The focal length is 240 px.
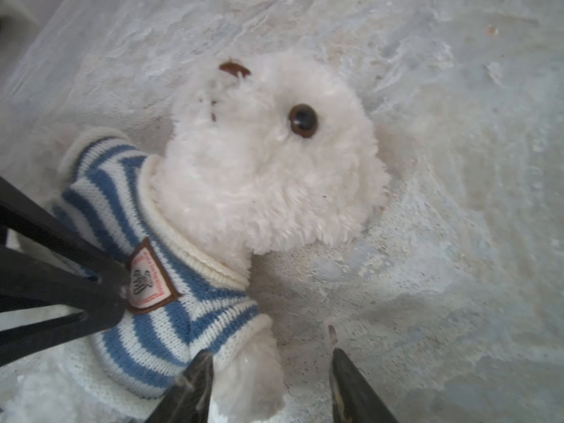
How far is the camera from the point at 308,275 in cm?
17.0

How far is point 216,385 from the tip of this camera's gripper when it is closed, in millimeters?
33

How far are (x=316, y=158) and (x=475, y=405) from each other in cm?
14.6

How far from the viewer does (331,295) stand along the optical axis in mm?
161

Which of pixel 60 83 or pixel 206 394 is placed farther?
pixel 60 83

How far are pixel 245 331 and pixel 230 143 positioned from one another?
86 millimetres

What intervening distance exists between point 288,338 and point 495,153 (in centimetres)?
18.2

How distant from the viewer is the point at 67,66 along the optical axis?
15.70 inches

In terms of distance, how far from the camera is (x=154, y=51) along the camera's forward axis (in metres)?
0.339

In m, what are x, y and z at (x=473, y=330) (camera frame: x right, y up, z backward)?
(0.107, -0.063, -0.137)

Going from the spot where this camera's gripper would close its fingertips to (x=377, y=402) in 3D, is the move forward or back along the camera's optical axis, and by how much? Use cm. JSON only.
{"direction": "back", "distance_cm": 2.5}

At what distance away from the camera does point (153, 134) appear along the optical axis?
0.894ft

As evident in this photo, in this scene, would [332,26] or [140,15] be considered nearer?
[332,26]

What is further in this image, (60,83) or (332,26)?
(60,83)

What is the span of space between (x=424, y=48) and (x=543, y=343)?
215mm

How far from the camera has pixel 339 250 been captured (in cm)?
17.1

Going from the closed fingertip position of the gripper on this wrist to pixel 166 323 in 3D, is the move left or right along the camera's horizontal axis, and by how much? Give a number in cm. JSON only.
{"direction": "left", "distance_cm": 5.1}

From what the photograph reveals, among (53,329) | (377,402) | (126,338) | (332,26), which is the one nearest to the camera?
(377,402)

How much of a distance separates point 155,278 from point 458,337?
170 millimetres

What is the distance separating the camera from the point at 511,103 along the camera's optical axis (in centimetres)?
18.5

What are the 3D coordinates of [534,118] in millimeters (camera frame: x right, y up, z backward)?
(168, 57, -176)

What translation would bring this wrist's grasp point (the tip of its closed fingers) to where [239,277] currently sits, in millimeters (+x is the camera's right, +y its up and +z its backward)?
(-17, 21, -43)

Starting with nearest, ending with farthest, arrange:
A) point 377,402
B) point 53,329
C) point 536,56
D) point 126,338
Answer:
1. point 377,402
2. point 53,329
3. point 126,338
4. point 536,56

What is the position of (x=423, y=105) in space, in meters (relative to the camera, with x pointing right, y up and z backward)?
(0.110, 0.076, -0.201)

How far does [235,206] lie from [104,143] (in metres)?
0.093

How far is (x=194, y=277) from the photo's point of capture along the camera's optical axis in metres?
0.119

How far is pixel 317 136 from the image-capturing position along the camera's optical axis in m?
0.130
